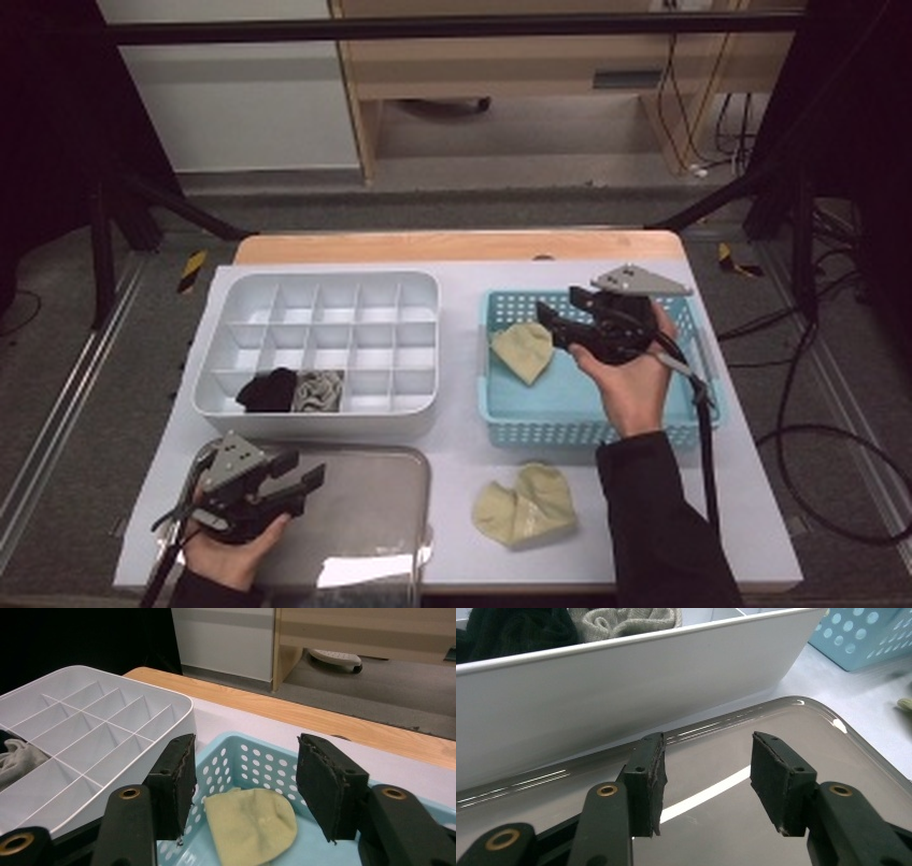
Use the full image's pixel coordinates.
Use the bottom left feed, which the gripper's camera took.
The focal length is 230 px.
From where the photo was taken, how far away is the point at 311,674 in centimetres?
172.2

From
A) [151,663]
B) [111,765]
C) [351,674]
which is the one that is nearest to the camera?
[111,765]

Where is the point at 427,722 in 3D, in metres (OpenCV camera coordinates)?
(1.078, -0.078, 1.249)

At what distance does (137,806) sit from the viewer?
0.062m

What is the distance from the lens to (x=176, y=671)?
1.600m

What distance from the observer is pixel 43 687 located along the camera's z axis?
16.19 inches

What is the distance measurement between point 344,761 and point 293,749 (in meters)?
0.274

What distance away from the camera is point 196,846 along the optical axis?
0.809 ft

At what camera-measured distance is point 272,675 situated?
1.523 metres

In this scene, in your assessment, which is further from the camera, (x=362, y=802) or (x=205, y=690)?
(x=205, y=690)

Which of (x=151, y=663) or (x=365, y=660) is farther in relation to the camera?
(x=365, y=660)

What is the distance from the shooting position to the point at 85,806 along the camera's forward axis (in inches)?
8.08

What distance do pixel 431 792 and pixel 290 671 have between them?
63.37 inches

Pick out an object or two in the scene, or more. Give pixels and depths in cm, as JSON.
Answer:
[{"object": "white divided organizer", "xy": [81, 715], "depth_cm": 36.4}, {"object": "blue perforated basket", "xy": [253, 753], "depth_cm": 25.3}, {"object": "pale yellow sock", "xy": [250, 826], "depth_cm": 23.4}]

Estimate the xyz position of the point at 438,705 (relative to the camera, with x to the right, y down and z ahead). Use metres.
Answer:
(1.221, -0.183, 1.344)

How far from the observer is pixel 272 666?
1481 mm

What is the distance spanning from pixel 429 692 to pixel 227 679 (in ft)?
4.232

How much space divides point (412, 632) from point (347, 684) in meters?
0.534
